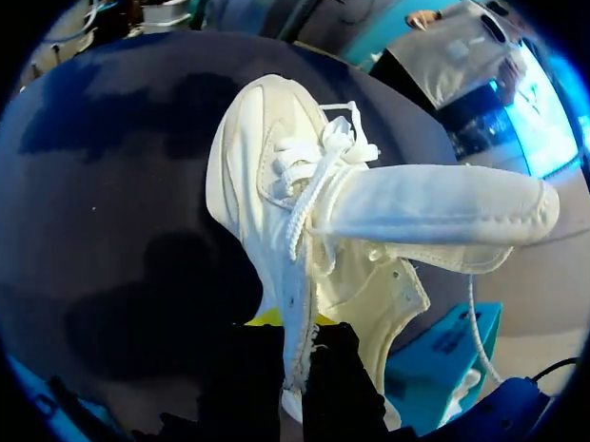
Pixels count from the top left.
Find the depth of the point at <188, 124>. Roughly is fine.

Close to 20 cm.

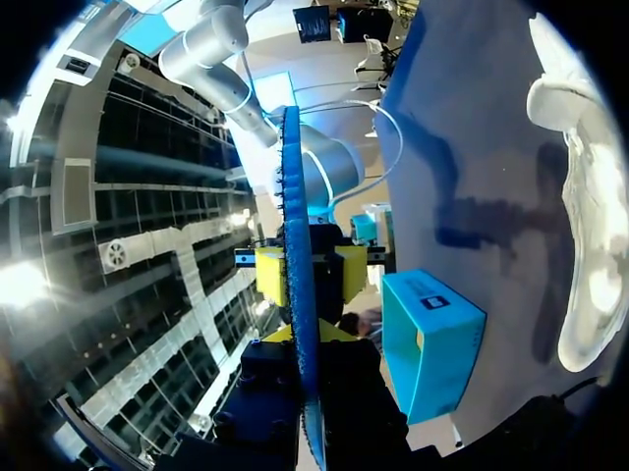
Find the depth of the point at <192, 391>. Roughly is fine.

Close to 315 cm.

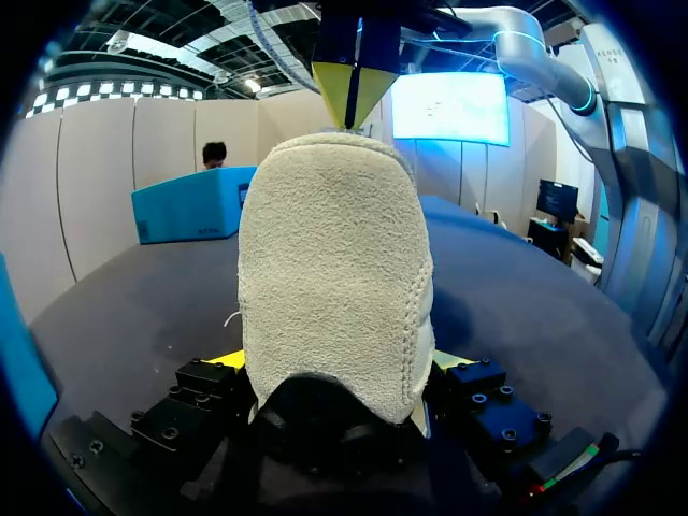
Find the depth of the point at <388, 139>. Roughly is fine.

Close to 197 cm.

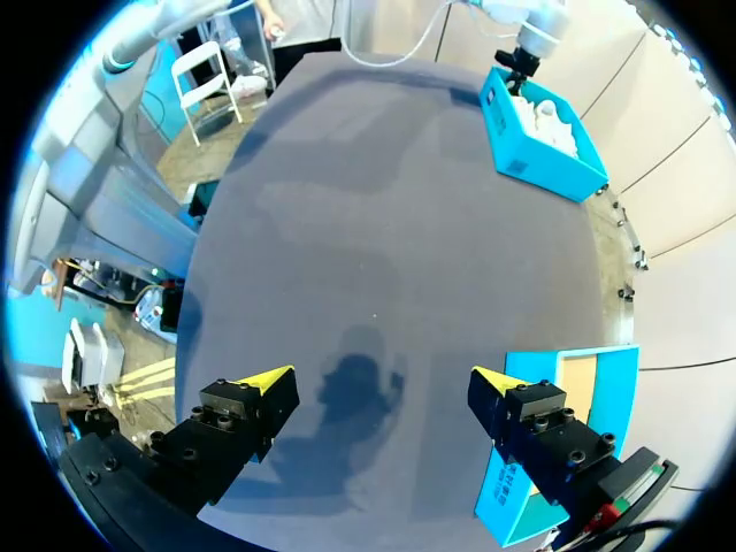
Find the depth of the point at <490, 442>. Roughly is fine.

Close to 35 cm.

